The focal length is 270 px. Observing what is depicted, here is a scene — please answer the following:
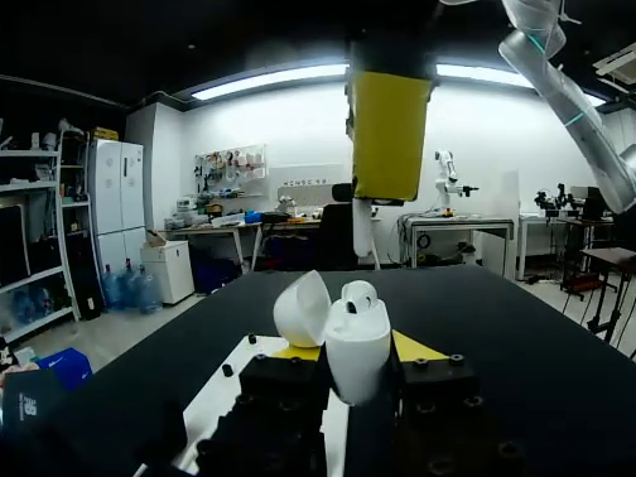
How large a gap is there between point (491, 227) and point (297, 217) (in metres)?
1.965

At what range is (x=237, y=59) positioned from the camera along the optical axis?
2799 millimetres

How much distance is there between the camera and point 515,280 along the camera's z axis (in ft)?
7.821

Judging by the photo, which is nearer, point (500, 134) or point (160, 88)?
point (500, 134)

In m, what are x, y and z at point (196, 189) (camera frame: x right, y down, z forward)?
(-1.774, -0.674, 3.517)

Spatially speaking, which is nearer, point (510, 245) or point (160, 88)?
point (510, 245)

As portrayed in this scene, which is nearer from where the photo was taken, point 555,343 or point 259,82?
point 555,343

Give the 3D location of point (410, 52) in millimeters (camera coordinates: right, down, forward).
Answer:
(24, -54, 60)

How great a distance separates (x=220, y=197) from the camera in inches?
133.91

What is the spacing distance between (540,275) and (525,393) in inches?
130.34

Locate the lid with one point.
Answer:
[300,307]

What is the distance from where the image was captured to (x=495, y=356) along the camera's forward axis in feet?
0.820

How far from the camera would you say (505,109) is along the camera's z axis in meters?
2.516

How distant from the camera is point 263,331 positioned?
39.9 cm

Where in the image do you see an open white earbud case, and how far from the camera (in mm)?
[357,357], 101 mm

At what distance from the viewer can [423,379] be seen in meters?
0.075

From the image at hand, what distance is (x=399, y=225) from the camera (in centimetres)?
284.7

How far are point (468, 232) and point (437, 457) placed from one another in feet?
11.033

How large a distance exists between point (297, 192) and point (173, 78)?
8.489 ft
